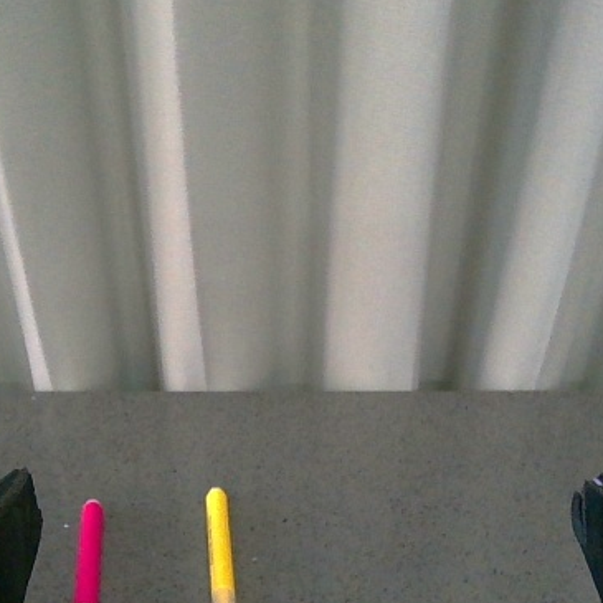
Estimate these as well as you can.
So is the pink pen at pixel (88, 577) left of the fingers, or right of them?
I'm going with left.

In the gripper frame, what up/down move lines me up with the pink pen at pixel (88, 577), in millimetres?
The gripper's vertical error to the pink pen at pixel (88, 577), expressed in its own frame, is 280 mm down.

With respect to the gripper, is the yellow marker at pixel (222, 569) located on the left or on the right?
Left, that's it.

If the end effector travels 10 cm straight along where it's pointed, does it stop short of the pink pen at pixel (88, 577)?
yes

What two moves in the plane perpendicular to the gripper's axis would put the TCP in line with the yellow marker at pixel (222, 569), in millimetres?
Move 24 mm to the left and 282 mm down.

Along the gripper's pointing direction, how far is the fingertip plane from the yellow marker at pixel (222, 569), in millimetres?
It's 231 mm.

